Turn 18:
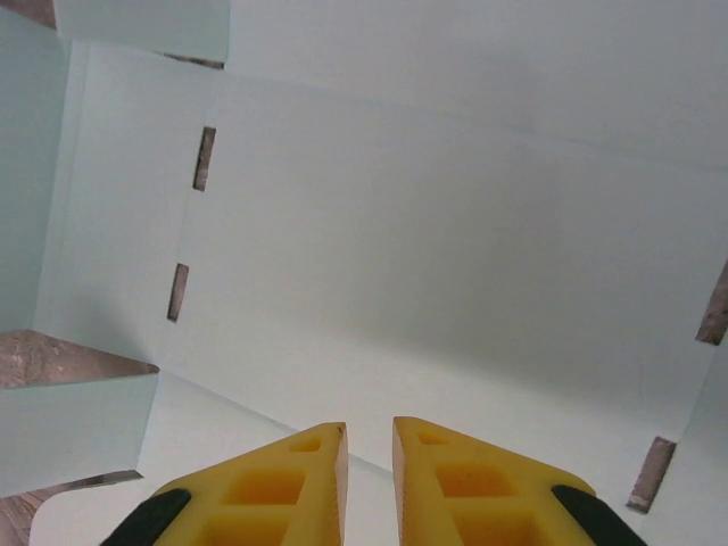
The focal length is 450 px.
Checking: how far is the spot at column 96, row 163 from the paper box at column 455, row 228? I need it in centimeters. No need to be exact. The distance separating the spot at column 96, row 163 and the paper box at column 455, row 228 is roughly 13 cm.
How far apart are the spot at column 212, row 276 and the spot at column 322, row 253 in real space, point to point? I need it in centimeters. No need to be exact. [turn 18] The 3D distance between the spot at column 212, row 276 and the spot at column 322, row 253 comes to 4 cm.
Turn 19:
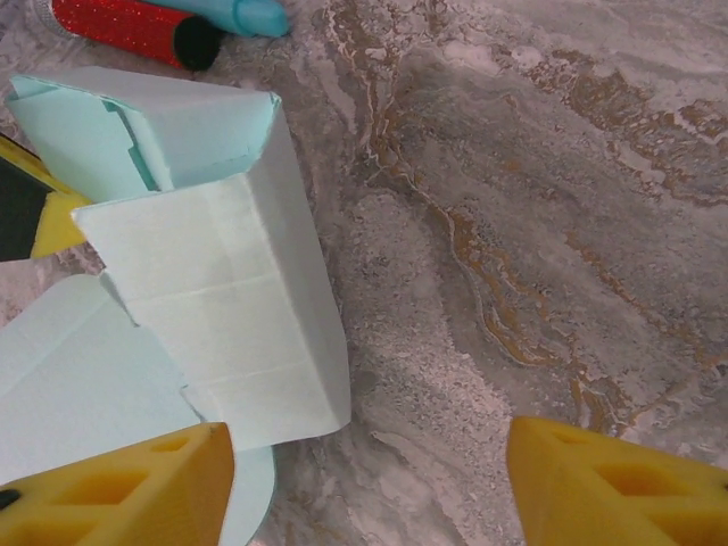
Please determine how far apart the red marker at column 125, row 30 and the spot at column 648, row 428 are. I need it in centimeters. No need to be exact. As the crow flies, the red marker at column 125, row 30 to the spot at column 648, row 428 is 43 cm.
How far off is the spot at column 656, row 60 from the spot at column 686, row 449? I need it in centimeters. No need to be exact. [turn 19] The distance separating the spot at column 686, row 449 and the spot at column 656, row 60 is roughly 17 cm.
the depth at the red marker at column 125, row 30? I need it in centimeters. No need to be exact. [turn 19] The depth of the red marker at column 125, row 30 is 35 cm.
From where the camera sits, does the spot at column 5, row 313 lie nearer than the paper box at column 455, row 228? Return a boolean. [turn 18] false
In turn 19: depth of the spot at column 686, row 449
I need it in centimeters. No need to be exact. The camera's distance to the spot at column 686, row 449 comes out to 16 cm.
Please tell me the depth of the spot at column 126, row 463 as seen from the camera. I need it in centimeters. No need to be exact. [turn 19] From where the picture was taken, the spot at column 126, row 463 is about 7 cm away.
